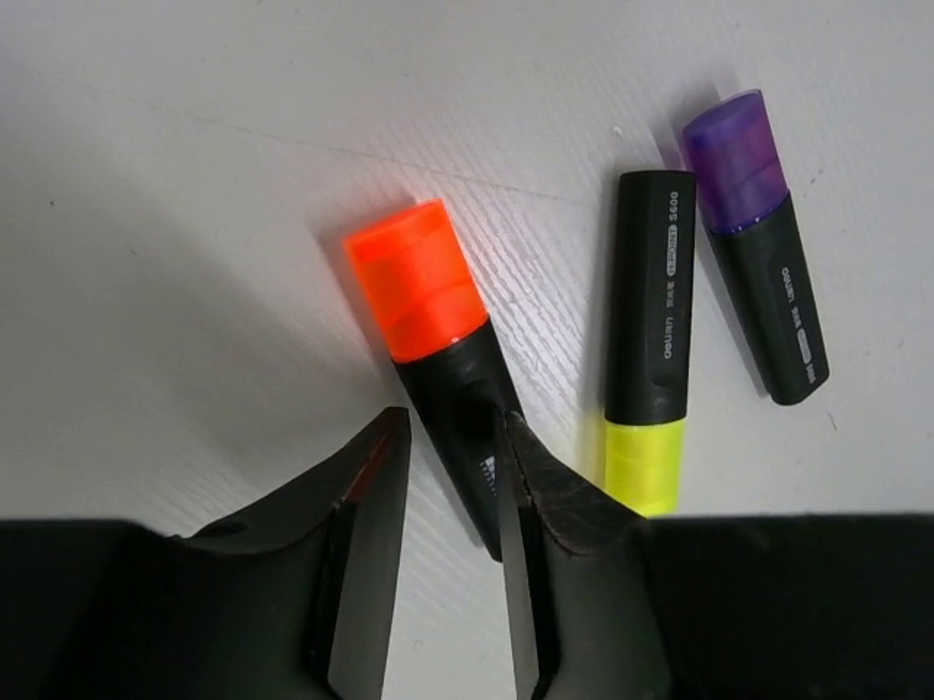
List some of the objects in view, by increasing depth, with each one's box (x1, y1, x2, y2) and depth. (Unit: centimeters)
orange highlighter: [344, 200, 522, 561], 13.3 cm
yellow highlighter: [603, 171, 696, 516], 16.0 cm
purple highlighter: [682, 90, 829, 405], 16.4 cm

